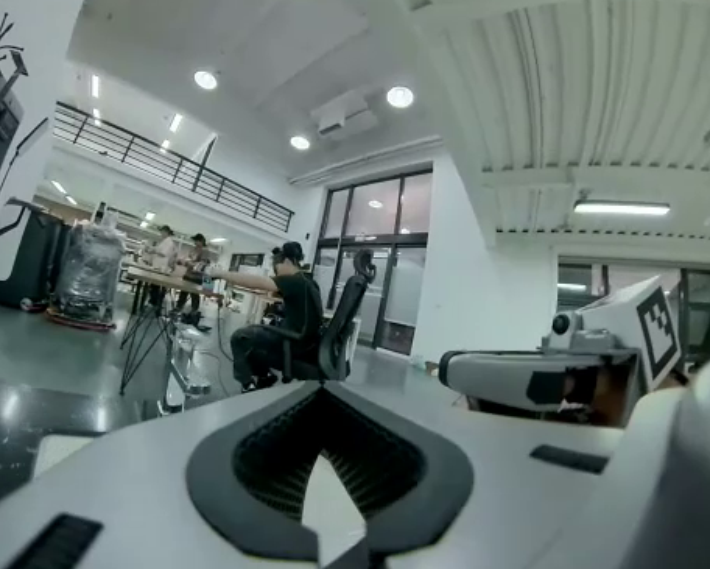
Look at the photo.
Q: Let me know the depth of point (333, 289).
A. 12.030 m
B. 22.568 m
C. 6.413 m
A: C.
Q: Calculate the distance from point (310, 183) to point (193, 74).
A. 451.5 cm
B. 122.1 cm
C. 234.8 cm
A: A.
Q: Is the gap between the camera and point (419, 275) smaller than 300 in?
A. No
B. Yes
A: B.
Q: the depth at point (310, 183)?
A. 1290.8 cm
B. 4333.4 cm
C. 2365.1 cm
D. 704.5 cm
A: D.
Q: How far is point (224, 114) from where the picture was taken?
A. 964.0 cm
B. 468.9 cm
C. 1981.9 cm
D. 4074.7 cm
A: B.
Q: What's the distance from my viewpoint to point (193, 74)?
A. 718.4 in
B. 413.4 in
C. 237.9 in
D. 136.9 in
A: D.
